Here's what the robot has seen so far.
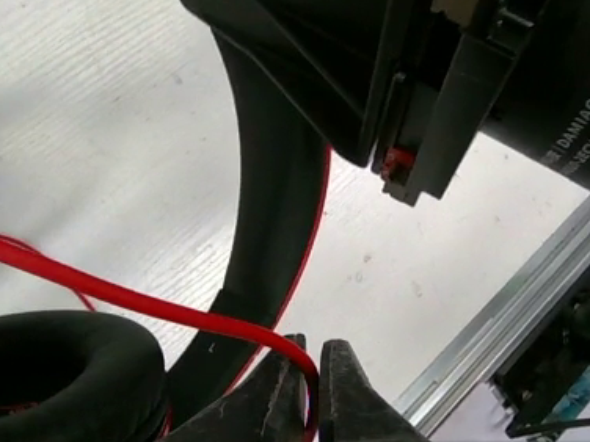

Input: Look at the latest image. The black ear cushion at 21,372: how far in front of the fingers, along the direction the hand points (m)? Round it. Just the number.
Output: 0.01
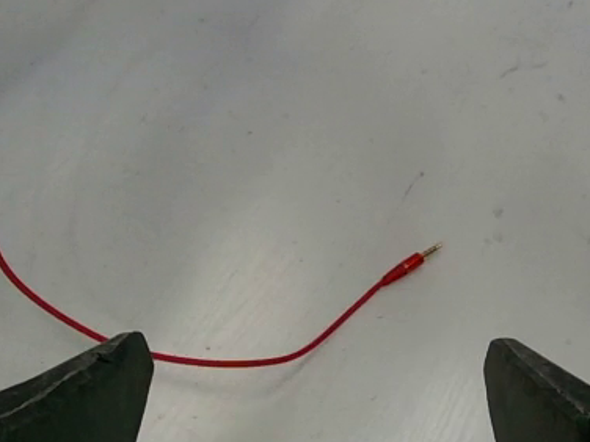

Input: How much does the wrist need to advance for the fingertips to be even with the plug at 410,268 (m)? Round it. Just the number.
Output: 0.13
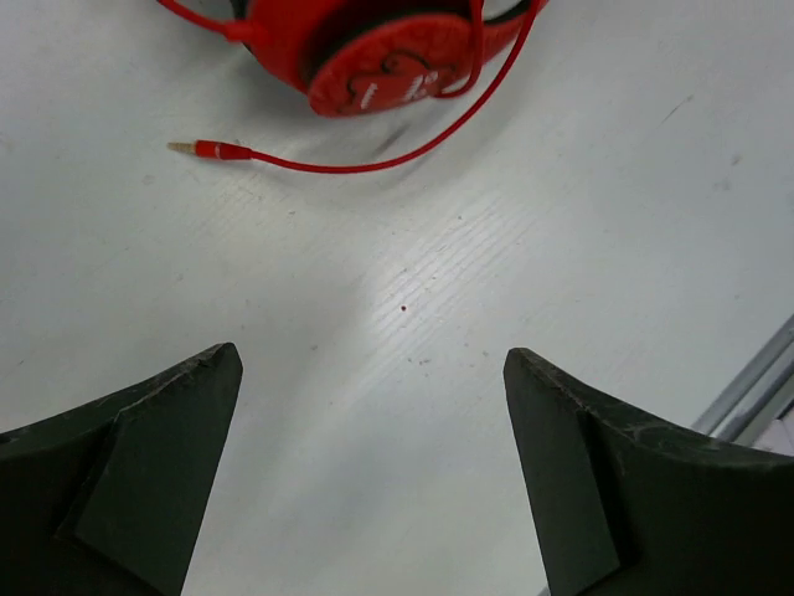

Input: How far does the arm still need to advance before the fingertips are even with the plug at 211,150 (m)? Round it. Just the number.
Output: 0.10
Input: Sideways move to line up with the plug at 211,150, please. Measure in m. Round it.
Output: left by 0.07
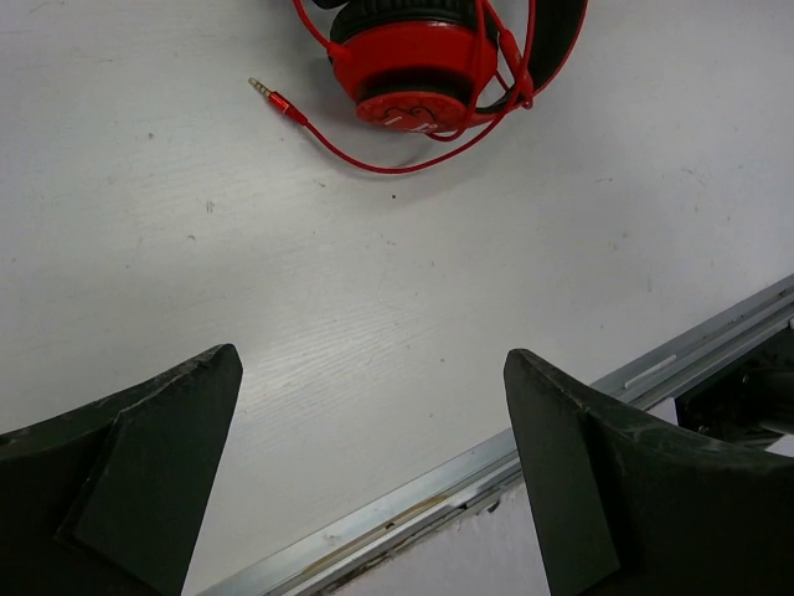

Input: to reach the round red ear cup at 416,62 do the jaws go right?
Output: Yes
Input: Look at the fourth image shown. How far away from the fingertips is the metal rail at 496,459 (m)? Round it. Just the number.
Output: 0.25
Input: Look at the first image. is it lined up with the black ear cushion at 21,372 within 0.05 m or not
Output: No
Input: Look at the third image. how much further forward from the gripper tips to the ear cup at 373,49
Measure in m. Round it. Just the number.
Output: 0.07
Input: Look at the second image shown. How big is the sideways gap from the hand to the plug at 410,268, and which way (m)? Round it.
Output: right by 0.04
